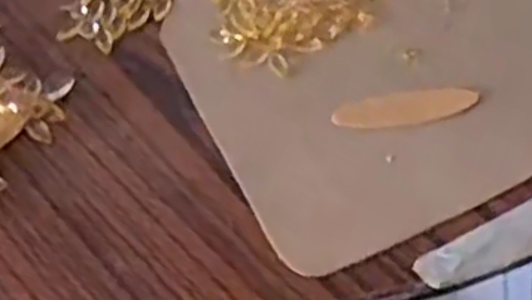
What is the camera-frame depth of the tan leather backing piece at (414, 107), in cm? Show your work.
Edges: (331, 117), (480, 98)
Physical size across the line of sight ≈ 7.3 cm
Apparent size = sqrt((480 - 331)^2 + (117 - 98)^2) = 150 px
Focal length ≈ 840 px
Depth = focal length * physical size / apparent size = 840 * 7.3 / 150 = 40.9 cm
